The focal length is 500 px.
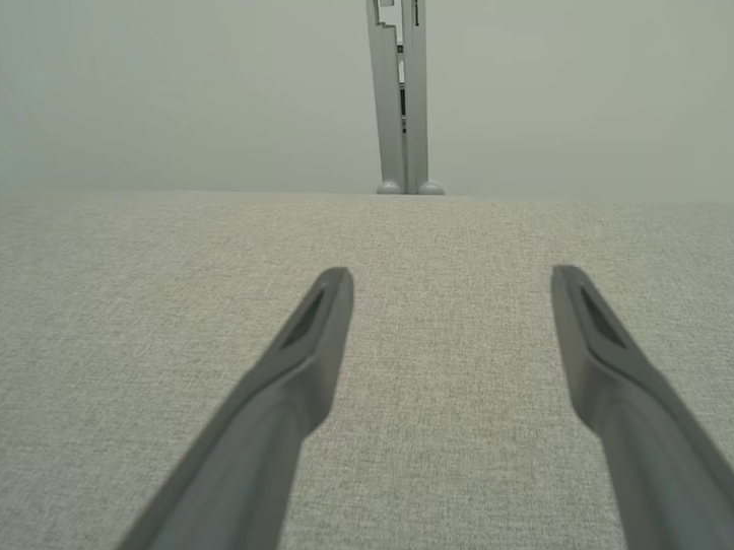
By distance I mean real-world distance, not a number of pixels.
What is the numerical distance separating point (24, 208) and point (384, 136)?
423 millimetres

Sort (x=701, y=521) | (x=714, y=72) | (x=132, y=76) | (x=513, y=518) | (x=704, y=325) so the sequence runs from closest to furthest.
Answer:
1. (x=701, y=521)
2. (x=513, y=518)
3. (x=704, y=325)
4. (x=714, y=72)
5. (x=132, y=76)

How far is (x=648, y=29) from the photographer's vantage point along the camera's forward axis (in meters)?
0.552

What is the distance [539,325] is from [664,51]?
49.7 centimetres

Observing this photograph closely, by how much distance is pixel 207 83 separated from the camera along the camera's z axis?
713 millimetres

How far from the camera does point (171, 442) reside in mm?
239

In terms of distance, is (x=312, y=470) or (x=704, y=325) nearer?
(x=312, y=470)

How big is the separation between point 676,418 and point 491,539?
0.482 ft

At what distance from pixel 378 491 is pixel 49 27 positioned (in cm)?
79.3

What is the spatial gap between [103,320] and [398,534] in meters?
0.214

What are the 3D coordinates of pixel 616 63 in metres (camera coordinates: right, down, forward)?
(0.315, -0.268, 0.581)

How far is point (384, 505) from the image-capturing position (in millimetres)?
205

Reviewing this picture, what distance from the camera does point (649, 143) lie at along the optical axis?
2.053 ft

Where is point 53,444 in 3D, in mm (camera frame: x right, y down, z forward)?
(-138, 75, 244)

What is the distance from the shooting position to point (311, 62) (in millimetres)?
668

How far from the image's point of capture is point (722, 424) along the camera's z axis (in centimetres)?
21.7

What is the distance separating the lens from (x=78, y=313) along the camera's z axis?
0.320 meters

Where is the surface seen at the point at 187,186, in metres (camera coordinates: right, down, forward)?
(-0.277, -0.140, 0.814)

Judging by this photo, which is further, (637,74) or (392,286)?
(637,74)

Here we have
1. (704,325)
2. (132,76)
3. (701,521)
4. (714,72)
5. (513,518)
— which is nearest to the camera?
(701,521)

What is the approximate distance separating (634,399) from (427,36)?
2.094 ft

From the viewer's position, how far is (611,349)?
0.079 m
